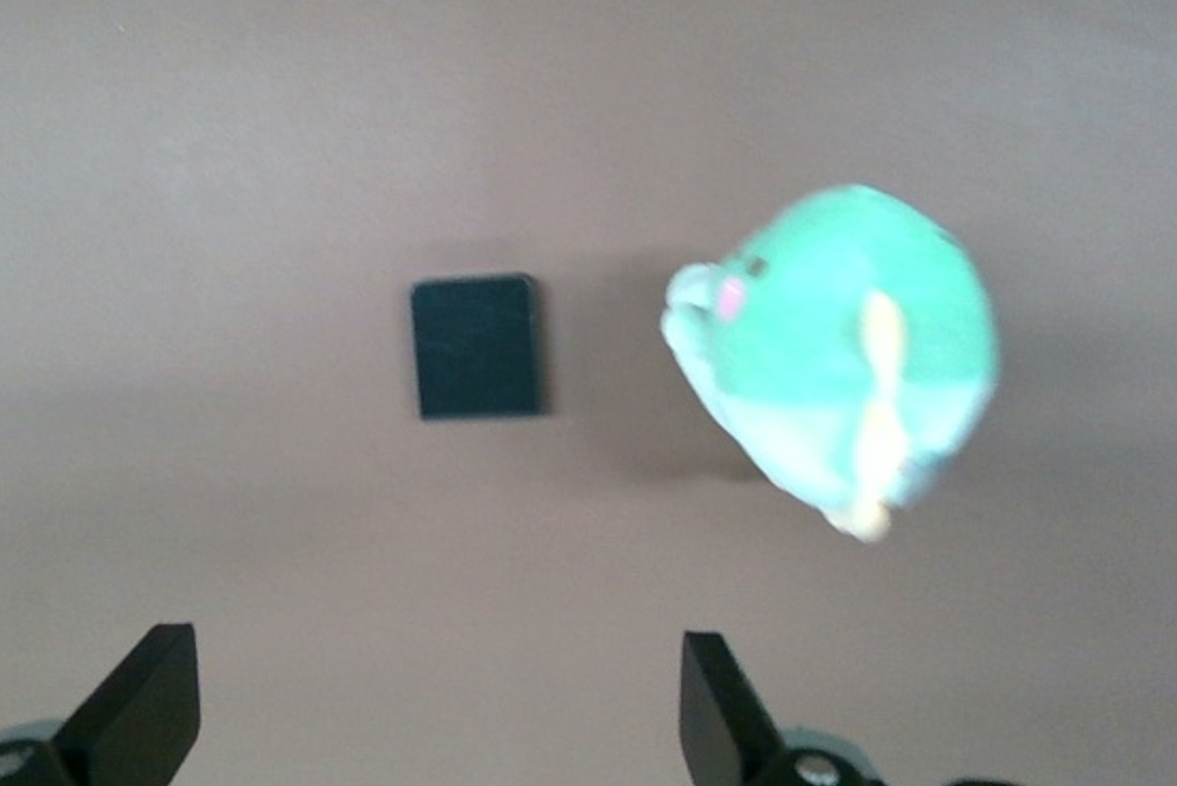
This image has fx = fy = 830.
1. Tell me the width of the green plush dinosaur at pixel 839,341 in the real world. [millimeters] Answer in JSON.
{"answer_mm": 110}
